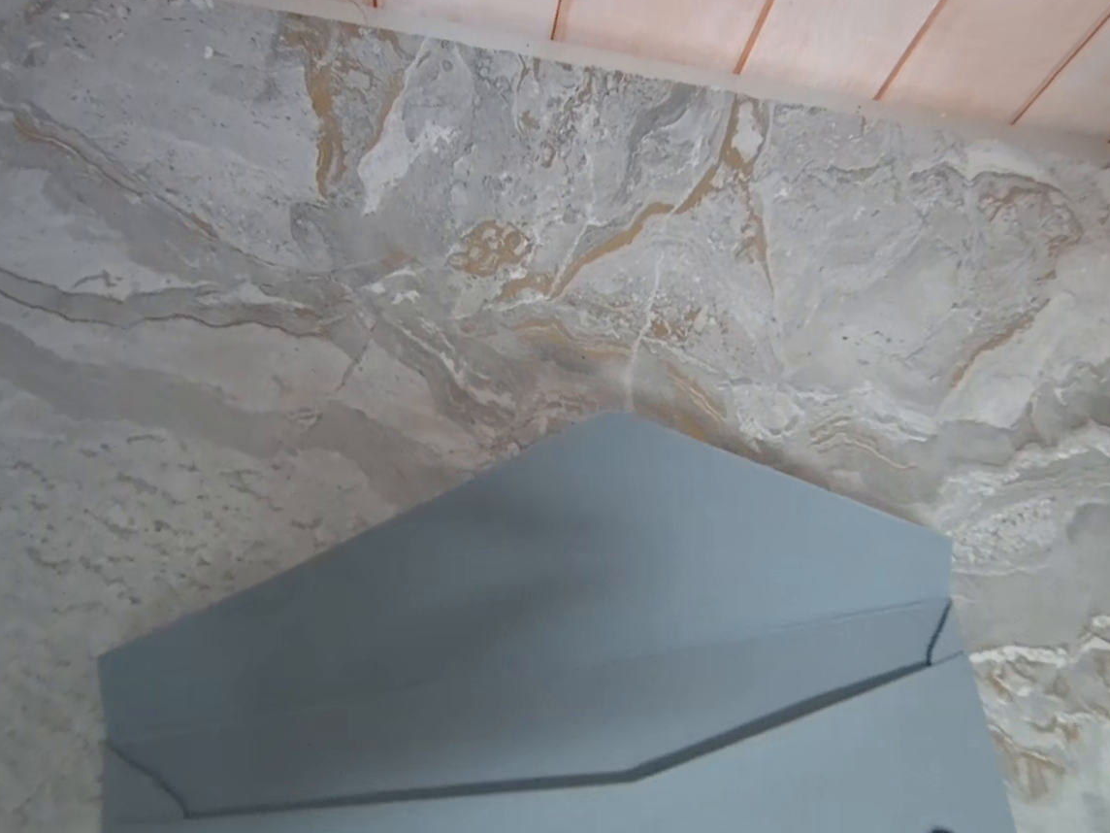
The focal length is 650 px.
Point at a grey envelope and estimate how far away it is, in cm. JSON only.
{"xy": [597, 723], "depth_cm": 16.0}
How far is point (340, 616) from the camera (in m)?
0.151
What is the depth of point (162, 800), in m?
0.132
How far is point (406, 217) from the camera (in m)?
0.184
